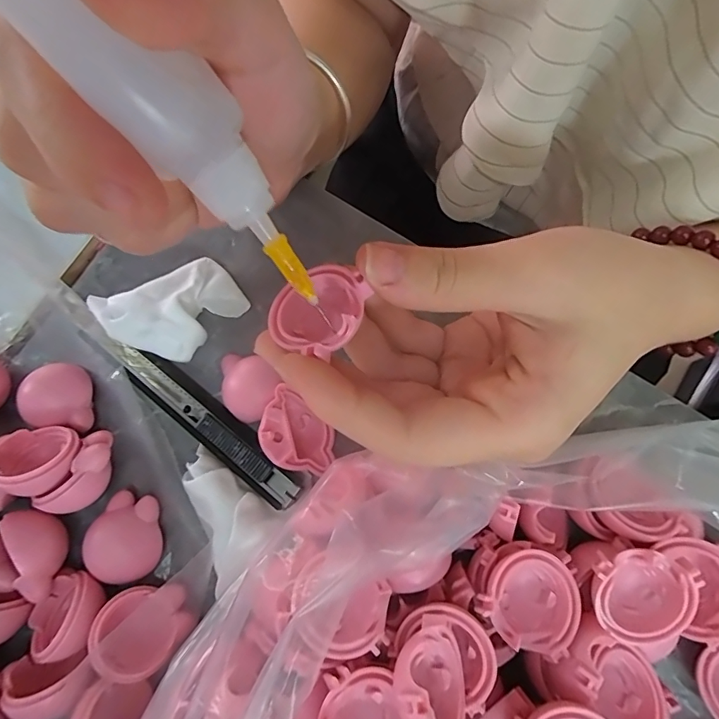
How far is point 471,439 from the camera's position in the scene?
0.127 m

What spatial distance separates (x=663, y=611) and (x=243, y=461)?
150mm

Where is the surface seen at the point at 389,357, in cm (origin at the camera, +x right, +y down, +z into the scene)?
(1.1, -0.1, 16.1)

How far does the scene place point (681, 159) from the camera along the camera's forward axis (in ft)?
0.687

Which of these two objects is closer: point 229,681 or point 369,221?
point 229,681

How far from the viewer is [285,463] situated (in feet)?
0.564

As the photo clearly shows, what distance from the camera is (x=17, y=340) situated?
0.210m

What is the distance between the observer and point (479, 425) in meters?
0.128

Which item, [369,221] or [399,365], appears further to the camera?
[369,221]

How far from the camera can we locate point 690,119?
0.619ft

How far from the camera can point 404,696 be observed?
0.388 feet

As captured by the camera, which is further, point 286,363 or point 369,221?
point 369,221

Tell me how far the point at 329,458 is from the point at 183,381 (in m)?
0.071

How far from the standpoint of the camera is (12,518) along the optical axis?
0.571ft

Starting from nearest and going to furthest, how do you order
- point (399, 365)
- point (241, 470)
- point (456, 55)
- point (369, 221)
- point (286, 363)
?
point (286, 363)
point (399, 365)
point (241, 470)
point (369, 221)
point (456, 55)

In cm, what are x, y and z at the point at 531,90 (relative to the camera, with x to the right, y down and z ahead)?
(7.1, -11.1, 19.1)

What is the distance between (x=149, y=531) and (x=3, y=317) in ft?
0.394

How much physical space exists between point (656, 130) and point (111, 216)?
0.220 m

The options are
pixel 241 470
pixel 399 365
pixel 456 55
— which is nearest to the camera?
pixel 399 365

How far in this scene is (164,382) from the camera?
193mm

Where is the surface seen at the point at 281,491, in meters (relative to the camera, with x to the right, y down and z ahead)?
(-0.031, 0.051, 0.181)

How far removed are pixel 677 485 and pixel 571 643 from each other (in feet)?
0.194

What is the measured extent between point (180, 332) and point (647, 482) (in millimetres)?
177
